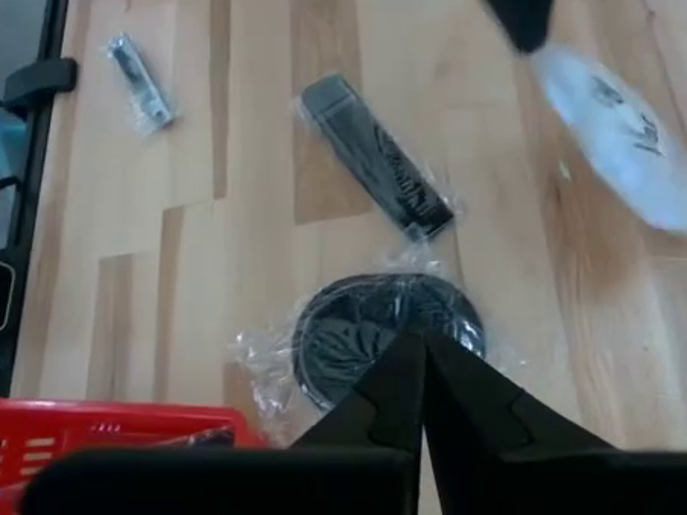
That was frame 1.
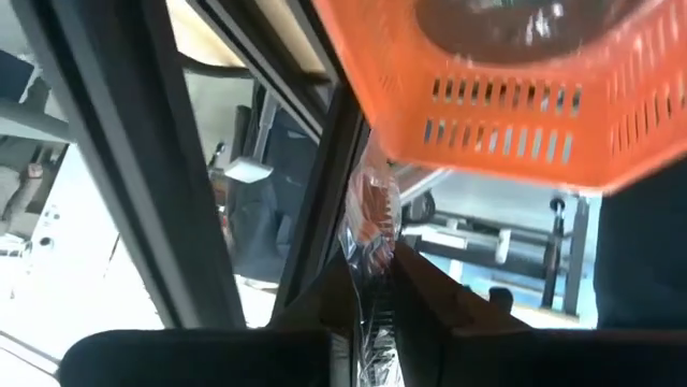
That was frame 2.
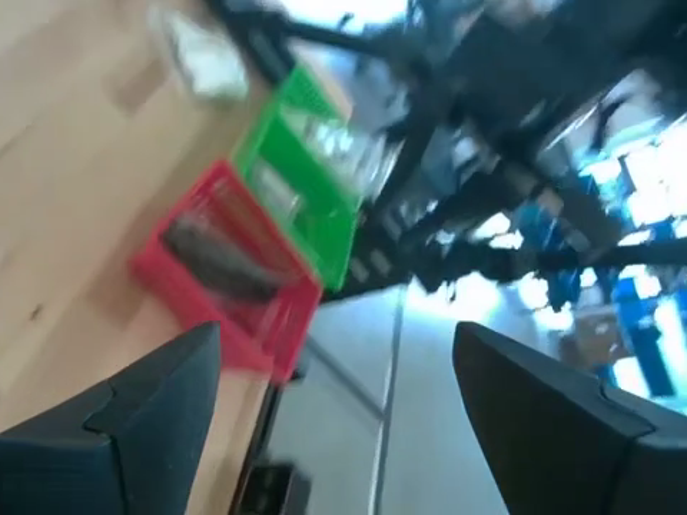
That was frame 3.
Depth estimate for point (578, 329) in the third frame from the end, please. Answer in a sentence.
Point (578, 329) in the third frame from the end sits about 0.224 meters away.
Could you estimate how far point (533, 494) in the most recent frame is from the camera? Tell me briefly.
Somewhere near 0.079 meters.
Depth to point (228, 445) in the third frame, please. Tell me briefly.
Depth: 0.358 meters.
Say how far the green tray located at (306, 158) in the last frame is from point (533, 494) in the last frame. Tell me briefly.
Around 0.436 meters.
